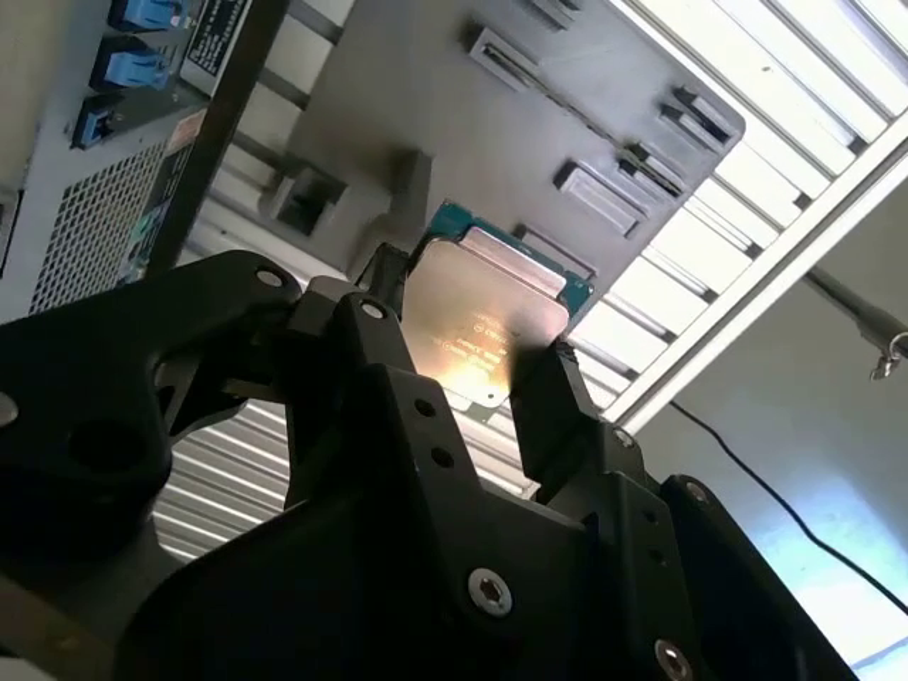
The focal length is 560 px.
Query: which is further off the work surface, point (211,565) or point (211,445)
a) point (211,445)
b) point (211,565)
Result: b
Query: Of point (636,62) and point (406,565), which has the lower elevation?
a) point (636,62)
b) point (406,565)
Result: a
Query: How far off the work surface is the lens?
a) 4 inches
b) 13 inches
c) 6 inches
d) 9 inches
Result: b
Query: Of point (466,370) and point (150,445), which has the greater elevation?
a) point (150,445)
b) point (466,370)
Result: a
